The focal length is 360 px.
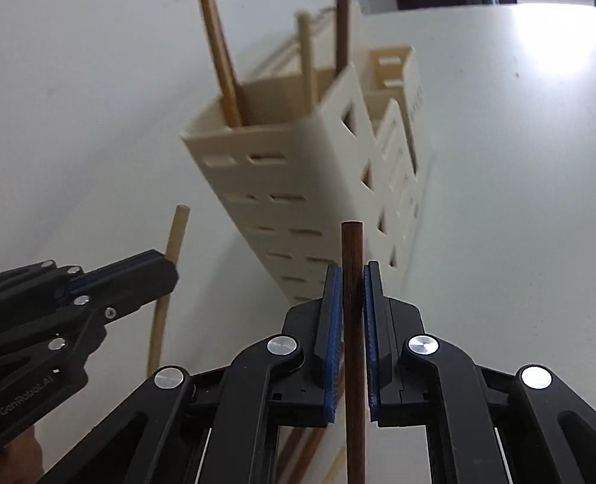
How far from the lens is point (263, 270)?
0.920 ft

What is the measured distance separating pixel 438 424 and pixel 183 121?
2.018 ft

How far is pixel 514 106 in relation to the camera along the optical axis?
29.9 centimetres

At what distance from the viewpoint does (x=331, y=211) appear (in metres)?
0.152

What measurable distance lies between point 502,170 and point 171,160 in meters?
0.418

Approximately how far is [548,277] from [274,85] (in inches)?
7.59

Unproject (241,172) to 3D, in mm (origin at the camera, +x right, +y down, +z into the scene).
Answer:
(-24, -29, 151)

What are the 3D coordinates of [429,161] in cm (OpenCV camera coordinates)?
(11.1, -6.8, 28.9)

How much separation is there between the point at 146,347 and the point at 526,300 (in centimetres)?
27.7

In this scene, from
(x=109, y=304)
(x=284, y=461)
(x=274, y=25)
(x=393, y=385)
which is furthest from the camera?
(x=274, y=25)

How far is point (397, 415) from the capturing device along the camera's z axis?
0.220ft

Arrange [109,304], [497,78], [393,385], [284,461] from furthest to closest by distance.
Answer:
[497,78]
[284,461]
[109,304]
[393,385]

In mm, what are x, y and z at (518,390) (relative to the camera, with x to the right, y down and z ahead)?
(44, 33, 61)

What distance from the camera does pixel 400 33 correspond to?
1.739 feet

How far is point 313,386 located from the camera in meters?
0.072

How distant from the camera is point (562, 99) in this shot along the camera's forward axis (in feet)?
0.909

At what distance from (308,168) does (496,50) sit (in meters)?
0.429

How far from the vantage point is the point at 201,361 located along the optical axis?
0.797ft

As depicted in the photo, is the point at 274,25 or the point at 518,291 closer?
the point at 518,291

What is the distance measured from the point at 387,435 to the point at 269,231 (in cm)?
12.3

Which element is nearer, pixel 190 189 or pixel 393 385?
pixel 393 385

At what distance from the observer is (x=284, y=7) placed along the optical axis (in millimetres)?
983

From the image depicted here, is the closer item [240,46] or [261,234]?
[261,234]
